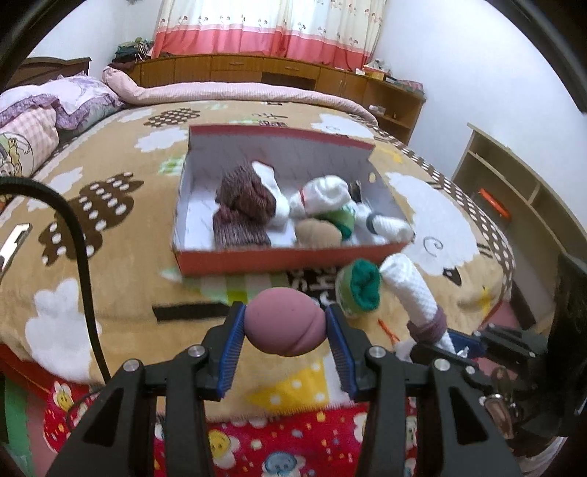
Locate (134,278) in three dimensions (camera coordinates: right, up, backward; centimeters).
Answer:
(-16.2, -3.0, -20.3)

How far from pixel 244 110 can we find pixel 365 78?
1.800 metres

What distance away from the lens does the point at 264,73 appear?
5.851ft

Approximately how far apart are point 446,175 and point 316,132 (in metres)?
1.772

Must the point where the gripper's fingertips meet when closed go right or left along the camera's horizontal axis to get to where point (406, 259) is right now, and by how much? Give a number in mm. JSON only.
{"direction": "right", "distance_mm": 79}

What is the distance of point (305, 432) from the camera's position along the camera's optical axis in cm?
14.5

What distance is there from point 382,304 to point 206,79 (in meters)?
2.460

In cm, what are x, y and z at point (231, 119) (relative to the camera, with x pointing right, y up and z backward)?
(-17.8, 44.2, -64.9)

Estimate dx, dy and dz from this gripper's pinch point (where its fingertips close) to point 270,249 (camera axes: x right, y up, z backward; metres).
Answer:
(-0.012, 0.036, -0.070)

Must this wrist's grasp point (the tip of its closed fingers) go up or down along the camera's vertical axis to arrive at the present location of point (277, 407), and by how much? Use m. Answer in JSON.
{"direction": "down", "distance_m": 0.099}

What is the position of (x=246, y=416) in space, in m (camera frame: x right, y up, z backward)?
(-0.031, -0.137, -0.147)

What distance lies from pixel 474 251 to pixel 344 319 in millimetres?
451

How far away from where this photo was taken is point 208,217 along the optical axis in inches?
10.51

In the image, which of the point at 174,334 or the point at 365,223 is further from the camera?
the point at 365,223

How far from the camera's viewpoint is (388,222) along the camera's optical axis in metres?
0.236

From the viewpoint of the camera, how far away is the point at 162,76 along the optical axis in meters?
1.495

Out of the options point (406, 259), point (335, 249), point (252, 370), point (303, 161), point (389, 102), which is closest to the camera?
point (406, 259)

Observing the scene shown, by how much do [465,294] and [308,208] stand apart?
0.292m

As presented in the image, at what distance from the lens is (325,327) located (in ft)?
0.352

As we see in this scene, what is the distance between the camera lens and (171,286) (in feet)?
0.681

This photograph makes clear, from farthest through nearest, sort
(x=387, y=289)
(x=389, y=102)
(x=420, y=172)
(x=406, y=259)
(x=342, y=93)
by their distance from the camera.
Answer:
(x=342, y=93) → (x=389, y=102) → (x=420, y=172) → (x=387, y=289) → (x=406, y=259)

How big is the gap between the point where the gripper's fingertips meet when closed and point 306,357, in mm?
95

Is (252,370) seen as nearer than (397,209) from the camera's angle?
Yes

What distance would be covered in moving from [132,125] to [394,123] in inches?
87.85

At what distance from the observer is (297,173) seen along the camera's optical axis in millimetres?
341

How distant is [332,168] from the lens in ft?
1.118
